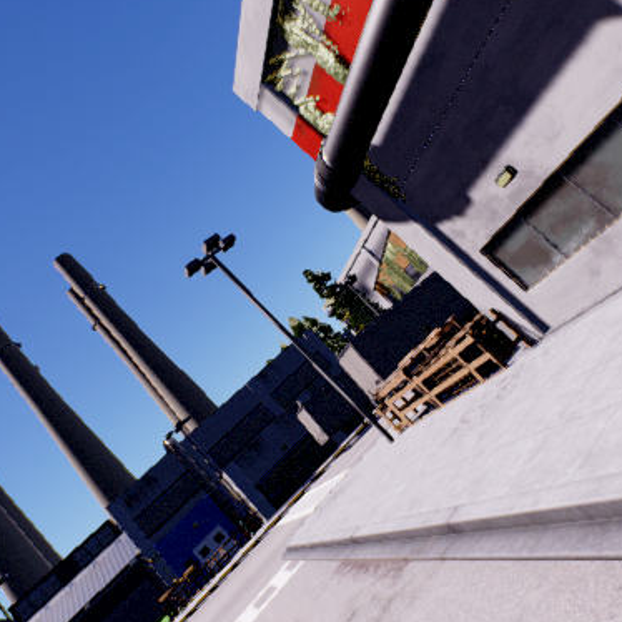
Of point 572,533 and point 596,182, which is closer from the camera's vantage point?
point 572,533

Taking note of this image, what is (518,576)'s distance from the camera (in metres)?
5.64

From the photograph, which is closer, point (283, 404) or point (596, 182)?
point (596, 182)

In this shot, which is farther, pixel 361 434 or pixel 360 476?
pixel 361 434

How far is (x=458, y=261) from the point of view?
13.5 m

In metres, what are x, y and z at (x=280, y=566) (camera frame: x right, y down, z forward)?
(-1.12, 9.06, 19.60)

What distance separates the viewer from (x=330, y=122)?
13.8m

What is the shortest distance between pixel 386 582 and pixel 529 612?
4.19 metres

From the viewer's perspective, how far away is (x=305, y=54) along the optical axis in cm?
1299

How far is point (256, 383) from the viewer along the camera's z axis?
2068 inches

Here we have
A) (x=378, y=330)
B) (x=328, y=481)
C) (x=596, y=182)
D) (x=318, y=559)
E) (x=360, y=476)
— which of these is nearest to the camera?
(x=596, y=182)

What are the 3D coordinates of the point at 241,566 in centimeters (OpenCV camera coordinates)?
(-407, 1480, 3198)

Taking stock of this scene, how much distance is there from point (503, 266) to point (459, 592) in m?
8.40

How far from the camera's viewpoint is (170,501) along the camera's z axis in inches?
1852

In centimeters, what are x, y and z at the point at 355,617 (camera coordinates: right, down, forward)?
(68, 479, 869)

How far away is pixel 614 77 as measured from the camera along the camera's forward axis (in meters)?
8.54

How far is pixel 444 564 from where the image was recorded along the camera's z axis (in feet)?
24.4

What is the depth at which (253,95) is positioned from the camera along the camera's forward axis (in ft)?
49.5

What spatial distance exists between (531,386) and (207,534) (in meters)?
42.6

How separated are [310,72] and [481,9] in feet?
16.6

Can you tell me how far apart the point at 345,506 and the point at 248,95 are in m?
12.6

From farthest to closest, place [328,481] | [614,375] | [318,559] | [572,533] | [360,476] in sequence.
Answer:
[328,481]
[360,476]
[318,559]
[614,375]
[572,533]

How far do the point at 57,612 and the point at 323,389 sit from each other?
30.9 meters
